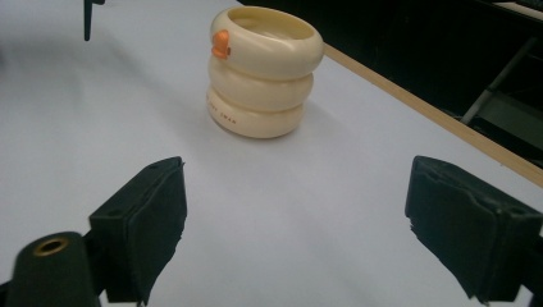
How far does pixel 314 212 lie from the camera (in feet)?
0.746

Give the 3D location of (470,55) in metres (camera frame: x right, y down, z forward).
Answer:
(0.983, -0.482, 1.360)

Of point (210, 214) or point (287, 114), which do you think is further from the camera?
point (287, 114)

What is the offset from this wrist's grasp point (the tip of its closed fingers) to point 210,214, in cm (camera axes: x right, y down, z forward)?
(-5.3, 3.9, 9.4)

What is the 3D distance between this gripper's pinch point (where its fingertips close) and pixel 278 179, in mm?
135

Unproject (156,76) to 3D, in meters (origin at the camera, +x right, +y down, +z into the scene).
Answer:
(-0.134, -0.091, 0.327)

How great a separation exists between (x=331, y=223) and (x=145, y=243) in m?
0.178

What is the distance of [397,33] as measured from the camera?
56.50 inches

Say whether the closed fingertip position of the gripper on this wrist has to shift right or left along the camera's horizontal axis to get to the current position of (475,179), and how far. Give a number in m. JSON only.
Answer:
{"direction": "right", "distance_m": 0.047}

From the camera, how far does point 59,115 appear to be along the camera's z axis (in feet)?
0.809

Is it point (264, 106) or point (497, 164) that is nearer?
point (264, 106)

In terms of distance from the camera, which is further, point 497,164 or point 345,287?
point 497,164

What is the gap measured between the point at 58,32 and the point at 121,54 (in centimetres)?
9.1

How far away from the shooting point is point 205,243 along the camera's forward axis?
188 millimetres

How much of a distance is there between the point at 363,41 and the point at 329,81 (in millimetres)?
1271

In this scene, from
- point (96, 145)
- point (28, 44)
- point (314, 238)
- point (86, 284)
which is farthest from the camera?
point (28, 44)

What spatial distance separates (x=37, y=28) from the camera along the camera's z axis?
0.348 m

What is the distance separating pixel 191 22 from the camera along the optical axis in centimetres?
47.1

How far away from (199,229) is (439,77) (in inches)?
65.91

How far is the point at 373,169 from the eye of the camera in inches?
11.23

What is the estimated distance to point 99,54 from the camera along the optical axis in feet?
1.102

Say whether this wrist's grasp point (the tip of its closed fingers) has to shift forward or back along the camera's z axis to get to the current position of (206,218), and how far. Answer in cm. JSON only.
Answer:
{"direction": "forward", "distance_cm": 9.1}

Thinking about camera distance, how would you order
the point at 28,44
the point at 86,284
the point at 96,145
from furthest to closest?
1. the point at 28,44
2. the point at 96,145
3. the point at 86,284

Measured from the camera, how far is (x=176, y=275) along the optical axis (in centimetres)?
16.9

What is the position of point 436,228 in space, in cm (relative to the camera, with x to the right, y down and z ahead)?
(4.8, 2.2, 8.1)

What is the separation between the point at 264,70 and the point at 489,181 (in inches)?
11.19

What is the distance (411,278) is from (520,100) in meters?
1.648
